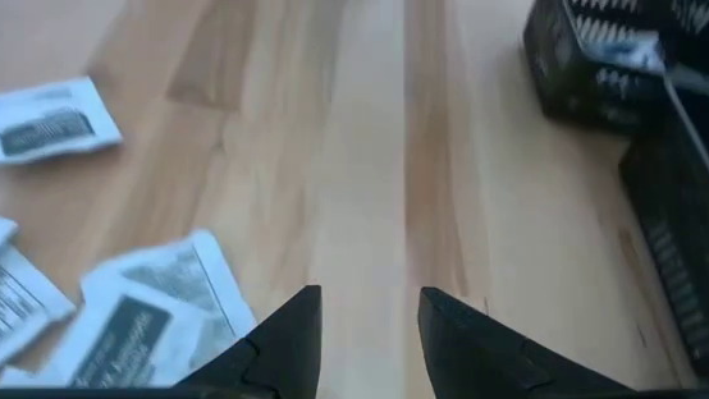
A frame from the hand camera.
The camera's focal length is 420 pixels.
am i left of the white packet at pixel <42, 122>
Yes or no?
no

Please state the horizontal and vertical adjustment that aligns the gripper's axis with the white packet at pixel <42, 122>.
0.145m left; 0.036m up.

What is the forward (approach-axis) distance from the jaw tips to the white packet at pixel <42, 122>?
0.100m forward.

